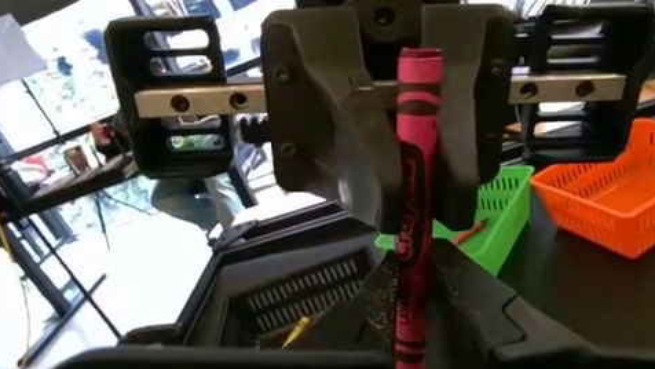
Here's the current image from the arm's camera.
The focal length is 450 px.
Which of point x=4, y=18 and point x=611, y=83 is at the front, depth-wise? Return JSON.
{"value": "point x=611, y=83"}
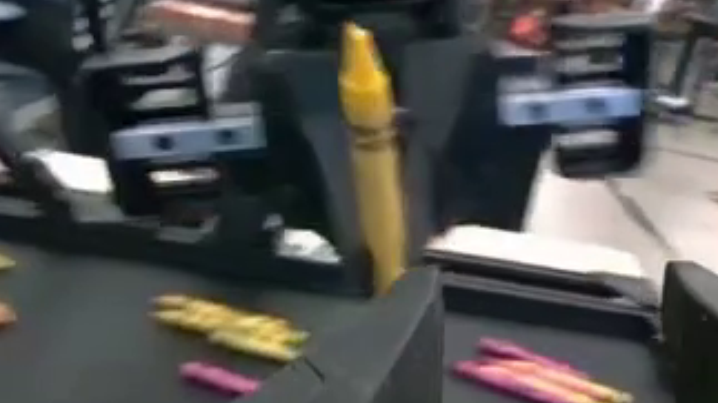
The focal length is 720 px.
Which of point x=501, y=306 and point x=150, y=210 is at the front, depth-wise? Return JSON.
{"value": "point x=150, y=210"}
